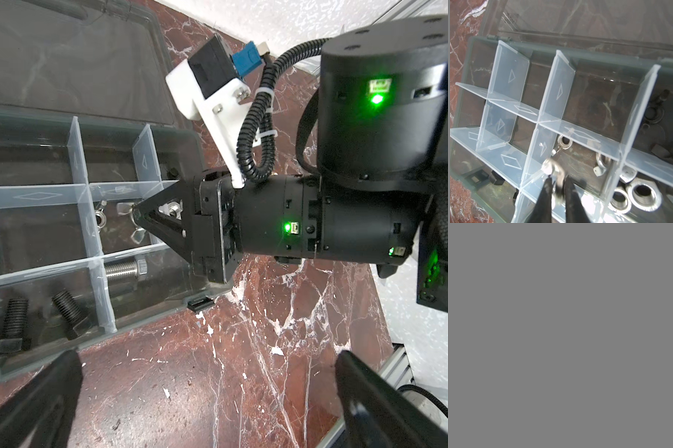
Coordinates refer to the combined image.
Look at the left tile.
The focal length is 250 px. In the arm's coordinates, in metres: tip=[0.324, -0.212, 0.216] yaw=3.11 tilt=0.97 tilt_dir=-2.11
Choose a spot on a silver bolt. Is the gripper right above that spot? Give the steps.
Silver bolt: pixel (125, 267)
Spot straight below the gripper: (102, 341)
Gap right in the image ≈ 0.021 m
Gap up in the image ≈ 0.065 m
Image right, in the arm's axes = (cos(yaw), sin(yaw)) = (cos(3.11), sin(3.11)) = (-1.000, 0.032)
Image up, in the arm's axes = (-sin(yaw), cos(yaw)) = (-0.032, -1.000)
Move = gap right × image right + gap up × image up = 0.021 × (-1.000, 0.032) + 0.065 × (-0.032, -1.000) = (-0.023, -0.064) m
Goal = tip + move = (0.324, -0.212) + (-0.023, -0.064) = (0.301, -0.276) m
Length of the move = √((-0.023)² + (-0.064)²) = 0.068 m
Lined up (within 0.02 m)? 0.068 ≥ 0.02, so no
